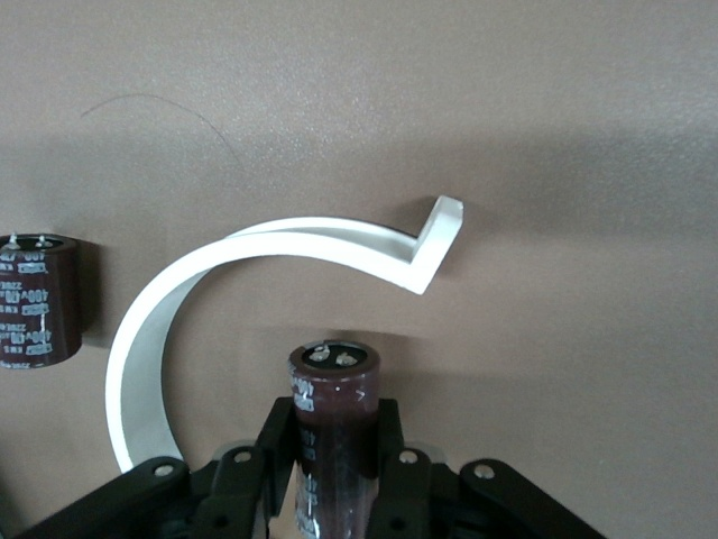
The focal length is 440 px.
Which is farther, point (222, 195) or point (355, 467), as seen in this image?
point (222, 195)

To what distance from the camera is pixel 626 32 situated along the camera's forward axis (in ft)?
0.405

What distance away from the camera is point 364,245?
0.132 meters

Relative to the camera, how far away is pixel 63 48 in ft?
0.508

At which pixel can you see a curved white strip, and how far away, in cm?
(276, 244), 13.5 cm

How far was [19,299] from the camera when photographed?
0.509 ft

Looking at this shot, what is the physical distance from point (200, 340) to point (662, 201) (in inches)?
6.80

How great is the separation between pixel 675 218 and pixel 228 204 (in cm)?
14.9

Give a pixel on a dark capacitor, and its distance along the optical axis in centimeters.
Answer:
(334, 432), 13.3 centimeters

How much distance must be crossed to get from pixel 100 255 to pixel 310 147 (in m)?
0.099

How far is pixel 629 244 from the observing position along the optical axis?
13.9 cm

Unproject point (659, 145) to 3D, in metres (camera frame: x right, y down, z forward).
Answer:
(0.089, -0.039, 0.130)

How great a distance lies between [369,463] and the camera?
0.142 meters

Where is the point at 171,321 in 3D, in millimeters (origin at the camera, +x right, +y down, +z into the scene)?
(-78, 19, 176)

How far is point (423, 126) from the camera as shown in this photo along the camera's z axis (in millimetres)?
140

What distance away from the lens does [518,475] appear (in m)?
0.109

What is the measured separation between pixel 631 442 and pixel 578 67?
5.13 inches
